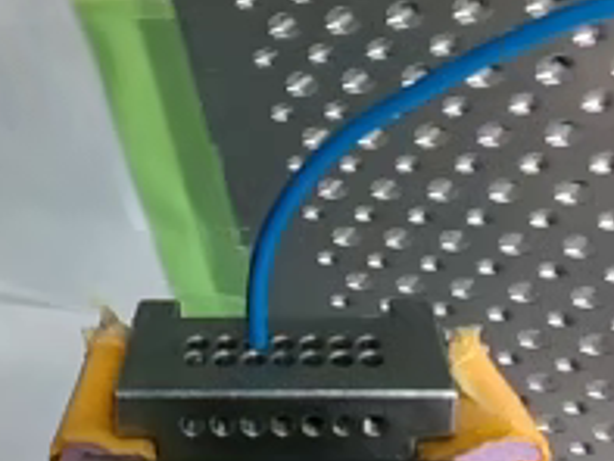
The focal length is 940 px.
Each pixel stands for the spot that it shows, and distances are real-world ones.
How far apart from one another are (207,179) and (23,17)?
0.292 ft

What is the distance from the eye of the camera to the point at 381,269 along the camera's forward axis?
1.093 ft

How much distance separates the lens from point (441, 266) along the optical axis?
0.322m

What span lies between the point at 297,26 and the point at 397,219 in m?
0.073

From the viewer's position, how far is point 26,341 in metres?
0.482

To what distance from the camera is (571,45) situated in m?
0.258

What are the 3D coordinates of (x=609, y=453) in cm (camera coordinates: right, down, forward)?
(10.8, 8.0, 34.1)

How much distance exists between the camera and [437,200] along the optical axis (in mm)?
306

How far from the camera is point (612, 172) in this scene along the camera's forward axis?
275 millimetres

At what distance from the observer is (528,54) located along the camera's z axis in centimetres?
26.4

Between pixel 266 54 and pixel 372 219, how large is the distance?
0.067 m

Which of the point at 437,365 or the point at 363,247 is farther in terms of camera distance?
the point at 363,247

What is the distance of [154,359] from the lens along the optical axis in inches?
4.57

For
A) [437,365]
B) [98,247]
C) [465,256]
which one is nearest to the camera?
[437,365]

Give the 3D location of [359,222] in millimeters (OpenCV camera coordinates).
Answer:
(18, -3, 325)

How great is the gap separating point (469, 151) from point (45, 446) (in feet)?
1.135

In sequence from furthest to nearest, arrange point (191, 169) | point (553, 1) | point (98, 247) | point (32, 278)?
point (32, 278) > point (98, 247) > point (191, 169) > point (553, 1)

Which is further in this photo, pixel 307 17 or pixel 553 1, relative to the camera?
pixel 307 17

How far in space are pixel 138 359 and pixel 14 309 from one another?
1.242ft

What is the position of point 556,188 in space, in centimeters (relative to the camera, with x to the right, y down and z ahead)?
(7.5, -1.3, 28.5)

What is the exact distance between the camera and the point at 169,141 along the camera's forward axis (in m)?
0.339

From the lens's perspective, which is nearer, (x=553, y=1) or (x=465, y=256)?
(x=553, y=1)
